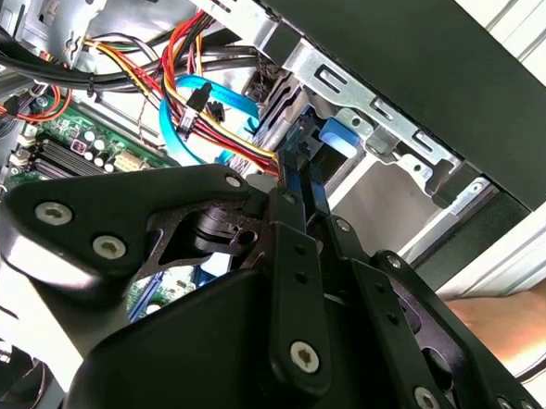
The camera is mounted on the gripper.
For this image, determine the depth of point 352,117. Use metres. About 0.148 metres from the camera.
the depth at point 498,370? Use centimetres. Looks like 9.0 centimetres.
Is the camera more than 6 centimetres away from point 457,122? yes
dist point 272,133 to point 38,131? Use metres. About 0.231 metres, straight-line.
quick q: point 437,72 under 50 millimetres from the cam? no
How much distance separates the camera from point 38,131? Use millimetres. Estimated at 295 millimetres.
